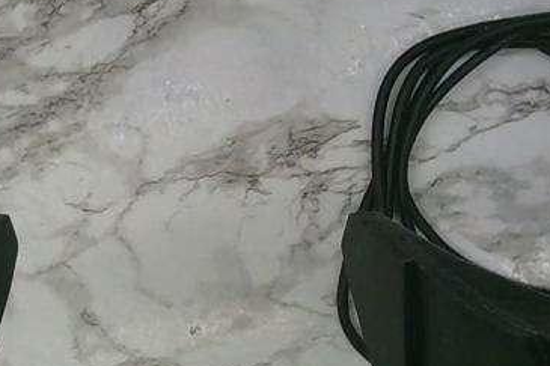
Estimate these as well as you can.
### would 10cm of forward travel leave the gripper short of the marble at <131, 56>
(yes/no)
Yes

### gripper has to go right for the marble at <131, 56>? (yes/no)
No

